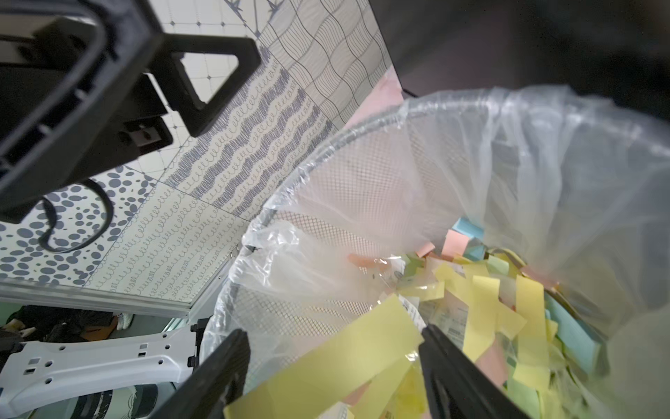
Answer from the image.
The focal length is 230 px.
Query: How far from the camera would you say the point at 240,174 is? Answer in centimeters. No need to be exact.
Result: 60
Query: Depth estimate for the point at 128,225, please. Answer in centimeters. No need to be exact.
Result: 54
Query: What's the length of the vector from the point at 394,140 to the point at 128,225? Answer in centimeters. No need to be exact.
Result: 64
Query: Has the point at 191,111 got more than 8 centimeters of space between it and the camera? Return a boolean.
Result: True
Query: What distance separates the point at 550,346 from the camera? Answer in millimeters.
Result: 169
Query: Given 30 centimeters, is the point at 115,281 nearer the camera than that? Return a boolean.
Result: False
